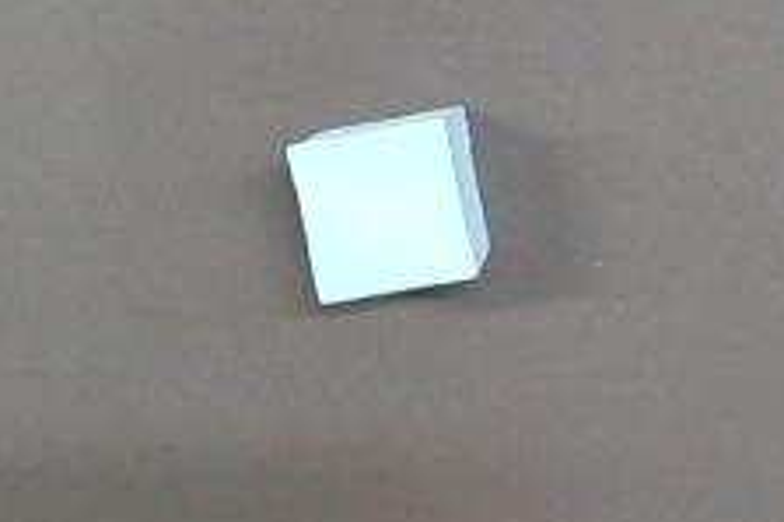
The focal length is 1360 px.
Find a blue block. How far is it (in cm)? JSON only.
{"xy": [386, 187], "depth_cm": 48.6}
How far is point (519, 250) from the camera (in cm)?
54.9
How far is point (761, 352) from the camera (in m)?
0.549
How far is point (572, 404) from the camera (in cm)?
55.8
